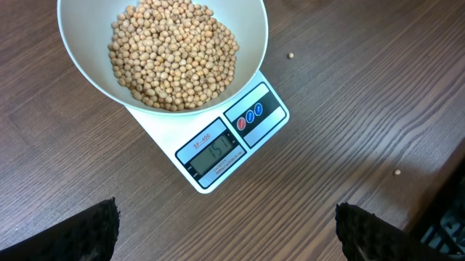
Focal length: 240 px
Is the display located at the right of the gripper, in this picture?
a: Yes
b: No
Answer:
b
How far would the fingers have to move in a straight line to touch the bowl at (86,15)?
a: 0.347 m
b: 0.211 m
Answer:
b
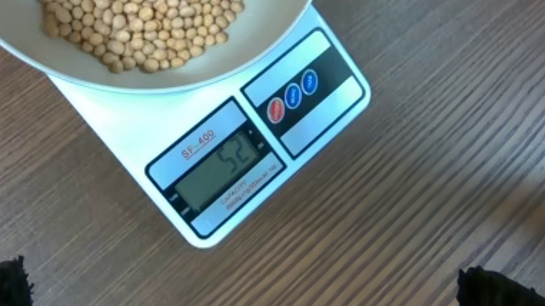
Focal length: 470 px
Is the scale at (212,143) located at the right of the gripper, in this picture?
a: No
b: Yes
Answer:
a
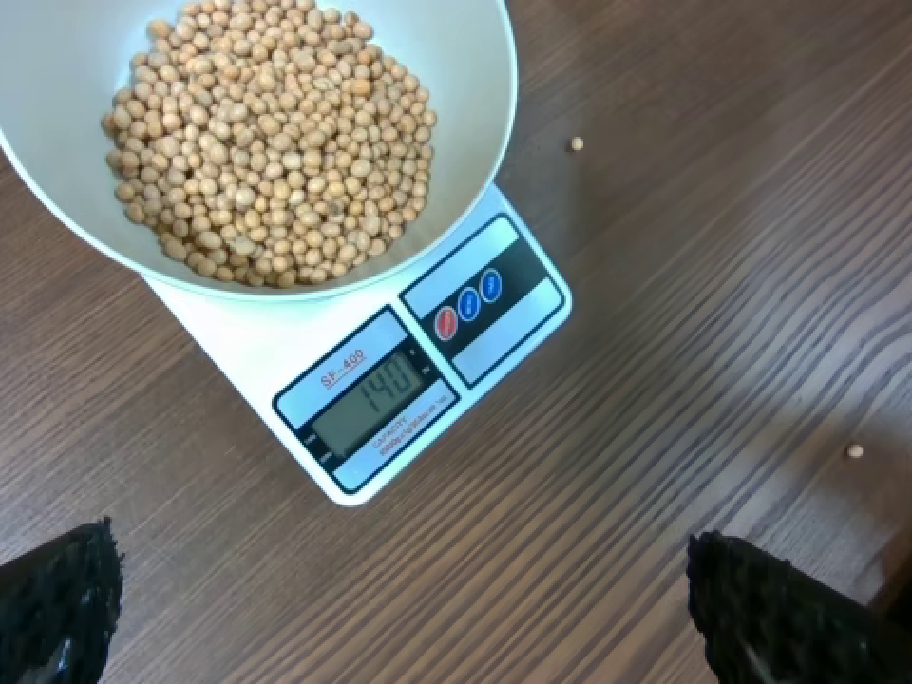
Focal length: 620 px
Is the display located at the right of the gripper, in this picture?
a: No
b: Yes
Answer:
a
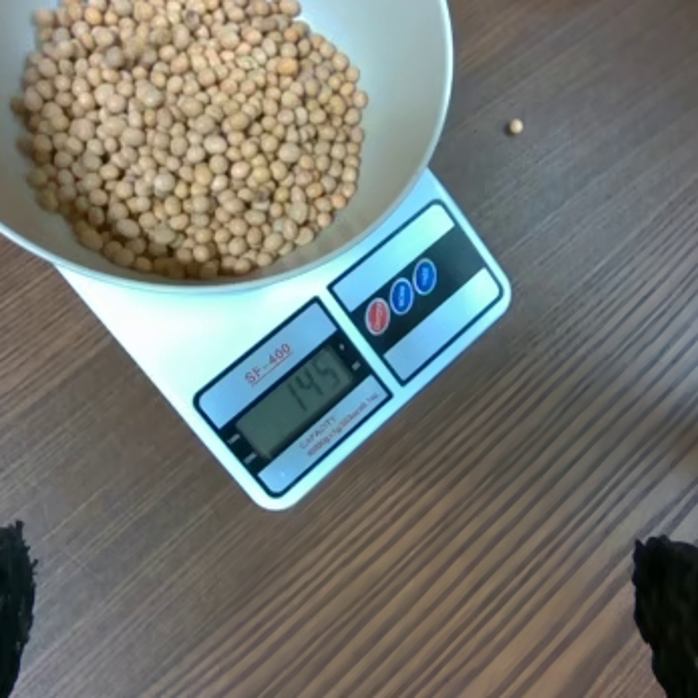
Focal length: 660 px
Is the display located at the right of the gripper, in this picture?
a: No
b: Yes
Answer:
a
